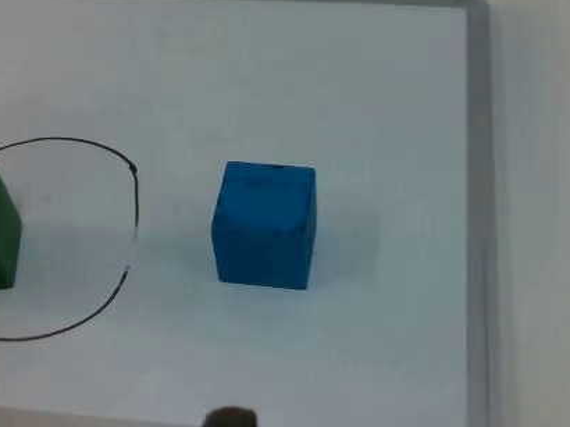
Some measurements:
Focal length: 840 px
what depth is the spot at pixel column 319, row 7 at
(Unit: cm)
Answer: approximately 64.7 centimetres
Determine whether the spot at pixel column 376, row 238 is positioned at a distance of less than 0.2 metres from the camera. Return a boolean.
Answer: false
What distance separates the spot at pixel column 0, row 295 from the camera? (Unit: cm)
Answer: approximately 48.0 centimetres
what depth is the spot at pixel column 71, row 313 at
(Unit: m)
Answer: approximately 0.469 metres
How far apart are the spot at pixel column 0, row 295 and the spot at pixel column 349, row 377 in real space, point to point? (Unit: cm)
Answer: approximately 20.3 centimetres
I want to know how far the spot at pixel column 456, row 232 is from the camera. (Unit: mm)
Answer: approximately 494 millimetres
